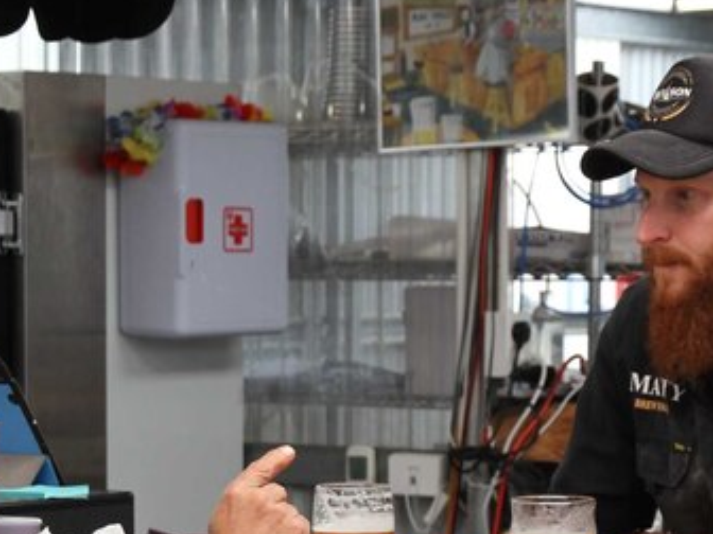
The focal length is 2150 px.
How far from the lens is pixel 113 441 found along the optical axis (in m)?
6.35

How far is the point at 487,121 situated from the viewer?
19.2 ft

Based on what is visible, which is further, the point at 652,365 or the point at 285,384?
the point at 285,384

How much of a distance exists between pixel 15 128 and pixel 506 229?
144cm

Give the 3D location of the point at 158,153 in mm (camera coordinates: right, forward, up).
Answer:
(-581, 6320, 332)

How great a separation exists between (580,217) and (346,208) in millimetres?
730

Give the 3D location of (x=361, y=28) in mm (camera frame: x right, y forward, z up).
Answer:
(16, 6574, 729)

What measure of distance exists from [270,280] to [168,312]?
1.24ft

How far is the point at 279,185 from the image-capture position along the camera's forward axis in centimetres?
657

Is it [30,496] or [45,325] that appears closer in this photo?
[30,496]

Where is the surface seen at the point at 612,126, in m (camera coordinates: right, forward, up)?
(0.71, 5.99, 0.39)

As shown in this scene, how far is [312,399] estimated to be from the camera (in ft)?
22.3

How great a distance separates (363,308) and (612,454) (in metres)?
3.45

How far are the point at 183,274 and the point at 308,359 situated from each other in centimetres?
71

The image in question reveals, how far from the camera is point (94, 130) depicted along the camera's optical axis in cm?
636

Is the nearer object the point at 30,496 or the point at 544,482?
the point at 30,496

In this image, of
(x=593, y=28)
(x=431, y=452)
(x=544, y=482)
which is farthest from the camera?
(x=593, y=28)

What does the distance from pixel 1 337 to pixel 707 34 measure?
413 inches

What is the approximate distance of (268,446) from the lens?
684cm

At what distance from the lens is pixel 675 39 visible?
15491 mm

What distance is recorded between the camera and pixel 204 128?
6.36m

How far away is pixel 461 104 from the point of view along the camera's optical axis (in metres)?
5.89

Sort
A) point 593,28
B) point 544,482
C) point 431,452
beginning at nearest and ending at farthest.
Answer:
point 544,482
point 431,452
point 593,28
